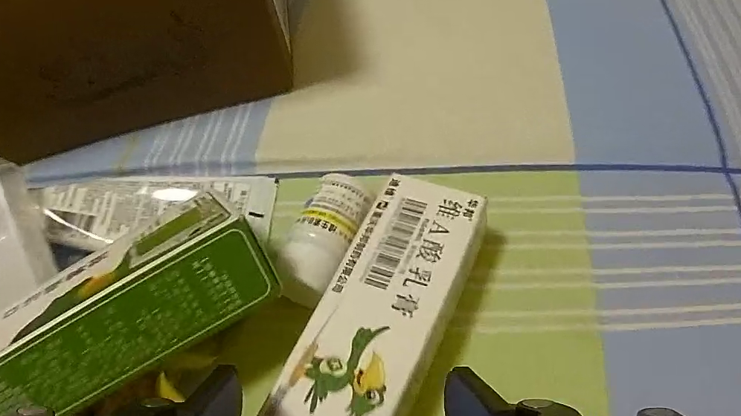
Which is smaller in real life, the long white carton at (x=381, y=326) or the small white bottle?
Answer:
The small white bottle.
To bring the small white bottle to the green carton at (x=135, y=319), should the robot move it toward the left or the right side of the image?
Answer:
Left.
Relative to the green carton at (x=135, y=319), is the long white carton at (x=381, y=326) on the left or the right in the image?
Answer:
Right.
